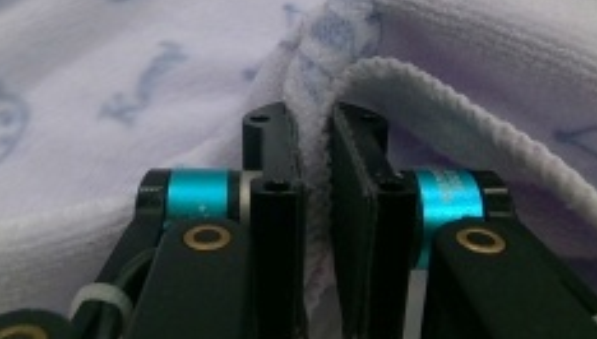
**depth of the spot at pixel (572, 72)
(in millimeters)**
96 millimeters.

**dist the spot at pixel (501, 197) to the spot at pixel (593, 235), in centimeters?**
2.3 centimeters.

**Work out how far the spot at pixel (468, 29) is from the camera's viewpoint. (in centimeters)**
9.9 centimeters.

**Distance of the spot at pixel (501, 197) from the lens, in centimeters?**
8.5 centimeters.

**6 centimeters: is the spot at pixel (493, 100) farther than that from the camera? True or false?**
True.

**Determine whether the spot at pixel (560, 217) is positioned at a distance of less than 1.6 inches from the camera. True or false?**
False.

